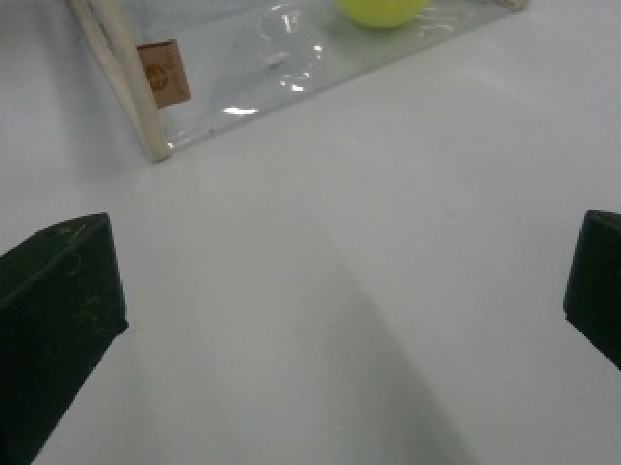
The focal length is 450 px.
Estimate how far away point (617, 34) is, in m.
0.260
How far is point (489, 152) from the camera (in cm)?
21.8
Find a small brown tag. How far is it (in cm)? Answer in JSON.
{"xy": [160, 55], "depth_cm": 19.8}
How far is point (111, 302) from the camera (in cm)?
8.5
